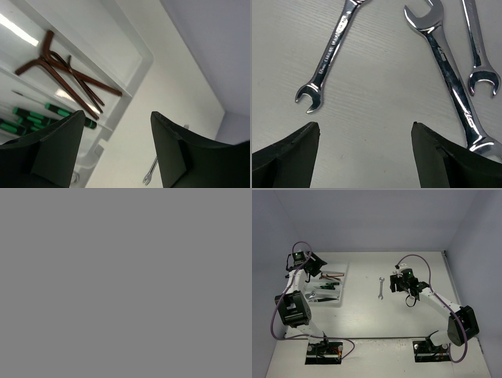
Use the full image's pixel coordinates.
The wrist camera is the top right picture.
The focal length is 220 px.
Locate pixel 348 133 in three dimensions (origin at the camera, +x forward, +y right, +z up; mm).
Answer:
(268, -35, -47)

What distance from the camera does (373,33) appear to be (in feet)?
0.878

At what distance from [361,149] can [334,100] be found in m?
0.068

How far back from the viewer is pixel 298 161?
0.347ft

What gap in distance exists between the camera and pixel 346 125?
26.8 cm

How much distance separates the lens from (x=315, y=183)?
270mm

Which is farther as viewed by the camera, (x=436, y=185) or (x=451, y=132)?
(x=451, y=132)

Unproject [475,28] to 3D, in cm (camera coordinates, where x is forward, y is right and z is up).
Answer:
(25.5, 11.0, 7.3)

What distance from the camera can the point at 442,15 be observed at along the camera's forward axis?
25.6cm

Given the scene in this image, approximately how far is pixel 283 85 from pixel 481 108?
0.779 feet

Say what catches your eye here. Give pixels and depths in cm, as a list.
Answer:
- lone wrench (336, 37): 27.0 cm

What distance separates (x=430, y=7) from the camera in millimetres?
262

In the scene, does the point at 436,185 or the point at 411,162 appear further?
the point at 411,162

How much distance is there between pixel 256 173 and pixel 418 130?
0.286 feet

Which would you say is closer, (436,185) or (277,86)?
(436,185)

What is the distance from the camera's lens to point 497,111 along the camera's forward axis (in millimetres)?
253

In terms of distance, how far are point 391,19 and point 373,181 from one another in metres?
0.193

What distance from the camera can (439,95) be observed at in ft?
0.851
